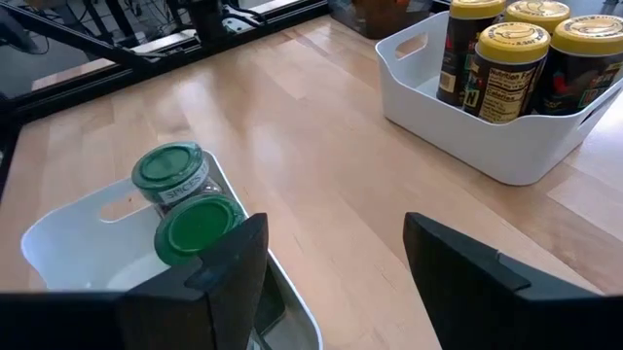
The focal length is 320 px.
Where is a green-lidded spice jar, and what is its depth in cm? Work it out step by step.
Position in the image: (171, 179)
Edge pixels: (141, 193), (206, 161)
Size in pixels = √((206 − 141)² + (193 − 161)²) = 72 px
True size ≈ 4.1 cm
Distance = focal length × true size / size in pixels = 320 × 4.1 / 72 = 18.2 cm
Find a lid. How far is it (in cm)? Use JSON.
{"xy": [513, 42], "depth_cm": 23.7}
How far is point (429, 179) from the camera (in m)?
0.300
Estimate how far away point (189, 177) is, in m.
0.185
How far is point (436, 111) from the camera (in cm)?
30.0
